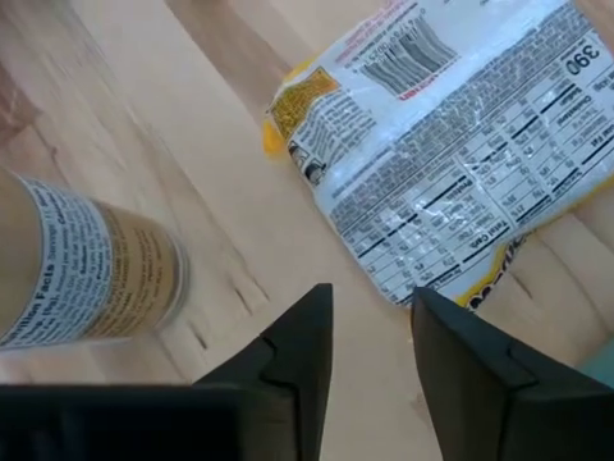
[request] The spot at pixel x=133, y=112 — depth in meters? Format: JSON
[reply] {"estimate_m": 0.225}
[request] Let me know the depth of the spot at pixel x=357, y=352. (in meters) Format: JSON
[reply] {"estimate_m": 0.174}
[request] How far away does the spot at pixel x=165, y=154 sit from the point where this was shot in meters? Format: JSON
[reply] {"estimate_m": 0.216}
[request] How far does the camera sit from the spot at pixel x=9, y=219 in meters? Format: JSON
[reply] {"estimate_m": 0.114}
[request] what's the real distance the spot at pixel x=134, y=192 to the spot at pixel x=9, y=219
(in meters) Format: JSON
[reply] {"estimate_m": 0.104}
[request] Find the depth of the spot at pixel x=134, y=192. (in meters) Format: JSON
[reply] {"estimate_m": 0.216}
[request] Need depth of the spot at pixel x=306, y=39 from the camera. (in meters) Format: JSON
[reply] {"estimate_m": 0.207}
